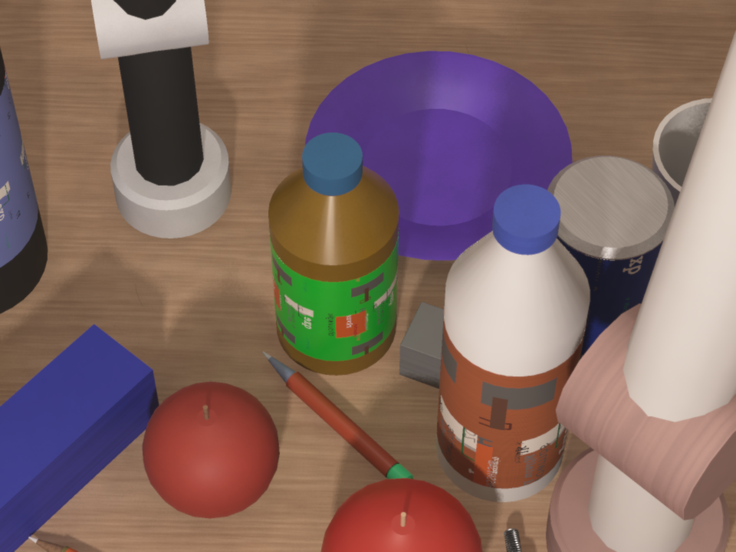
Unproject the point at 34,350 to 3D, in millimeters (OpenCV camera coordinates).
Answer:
(-186, 42, 1042)

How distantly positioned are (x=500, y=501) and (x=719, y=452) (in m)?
0.192

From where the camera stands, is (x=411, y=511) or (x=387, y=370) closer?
(x=411, y=511)

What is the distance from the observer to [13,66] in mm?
1162

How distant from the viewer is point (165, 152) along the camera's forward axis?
103.9 centimetres

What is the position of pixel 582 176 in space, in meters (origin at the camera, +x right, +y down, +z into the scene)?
(0.110, -0.051, 0.958)

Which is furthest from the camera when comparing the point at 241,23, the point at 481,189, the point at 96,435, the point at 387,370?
the point at 241,23

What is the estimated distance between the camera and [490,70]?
1138mm

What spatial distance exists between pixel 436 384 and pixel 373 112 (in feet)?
0.633

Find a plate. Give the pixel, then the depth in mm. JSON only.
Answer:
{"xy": [447, 141], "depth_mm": 1123}

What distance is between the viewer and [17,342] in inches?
41.14

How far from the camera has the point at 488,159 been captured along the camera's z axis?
1115mm

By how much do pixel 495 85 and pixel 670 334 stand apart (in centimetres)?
37.3

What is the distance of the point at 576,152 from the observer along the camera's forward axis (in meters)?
1.123

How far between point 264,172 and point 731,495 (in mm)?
334

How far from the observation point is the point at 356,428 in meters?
1.001

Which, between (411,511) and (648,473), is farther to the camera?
(411,511)

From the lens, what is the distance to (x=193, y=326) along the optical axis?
1.051 meters
